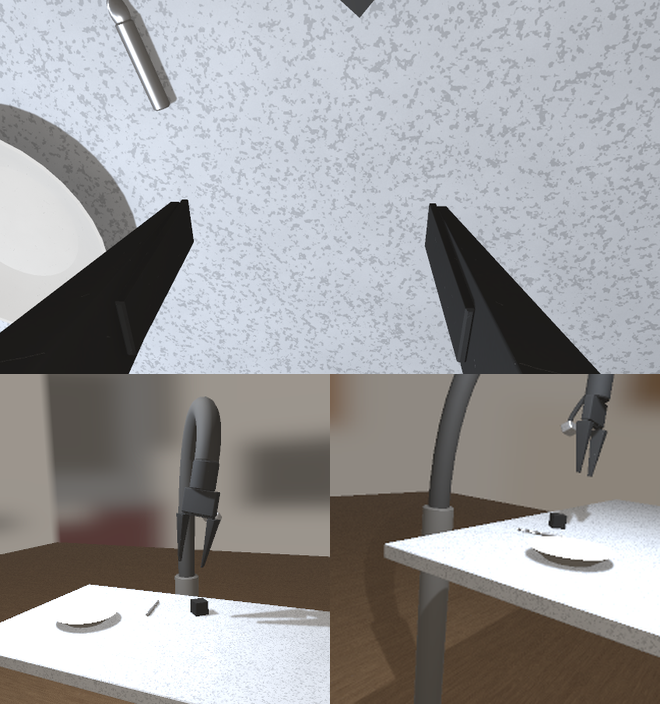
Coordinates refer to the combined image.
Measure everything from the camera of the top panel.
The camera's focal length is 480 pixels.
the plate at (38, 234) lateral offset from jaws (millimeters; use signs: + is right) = -215
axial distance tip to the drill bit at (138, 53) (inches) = 6.4
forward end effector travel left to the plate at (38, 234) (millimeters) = 192
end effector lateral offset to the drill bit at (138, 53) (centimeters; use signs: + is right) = -10.5
